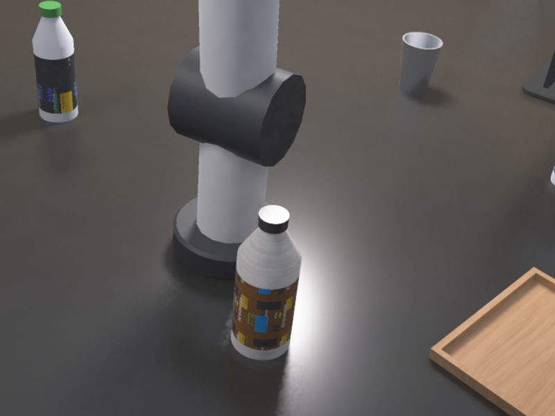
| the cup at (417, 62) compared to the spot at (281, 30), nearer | the cup at (417, 62) |
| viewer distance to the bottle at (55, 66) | 1151 millimeters |
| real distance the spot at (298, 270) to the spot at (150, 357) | 186 millimeters |
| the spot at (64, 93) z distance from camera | 1182 millimeters |
